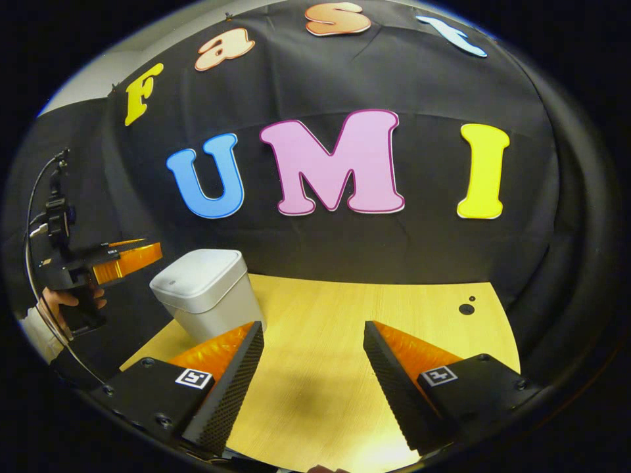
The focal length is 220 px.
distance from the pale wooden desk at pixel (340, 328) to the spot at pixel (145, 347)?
723 mm
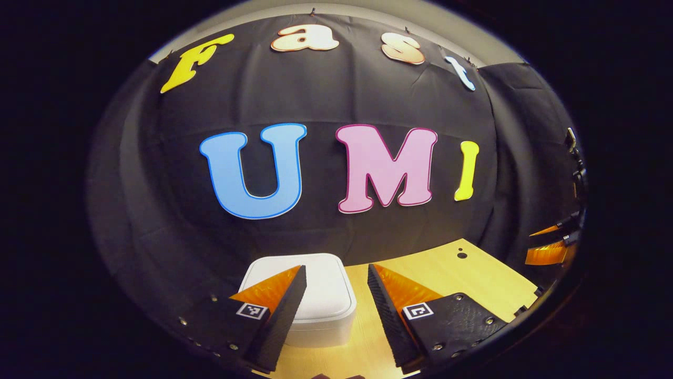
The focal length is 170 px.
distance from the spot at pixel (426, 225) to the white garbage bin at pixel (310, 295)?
592 mm
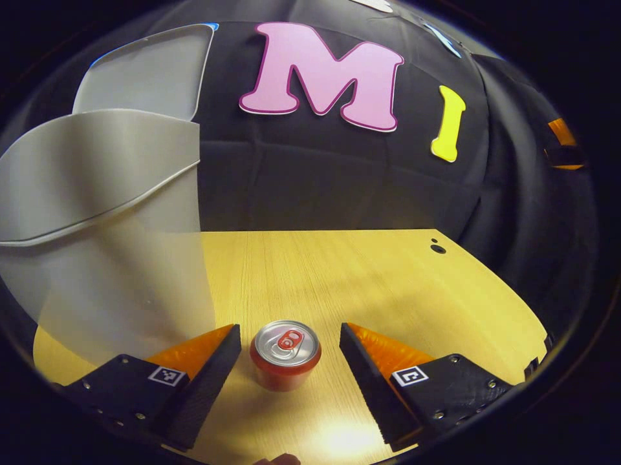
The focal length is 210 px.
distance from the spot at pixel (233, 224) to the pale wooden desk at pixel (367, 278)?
354 mm
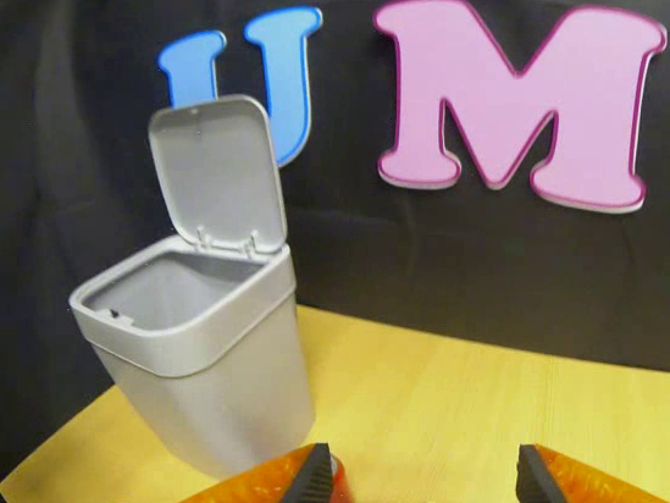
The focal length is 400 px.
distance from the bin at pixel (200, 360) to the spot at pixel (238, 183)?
206 mm
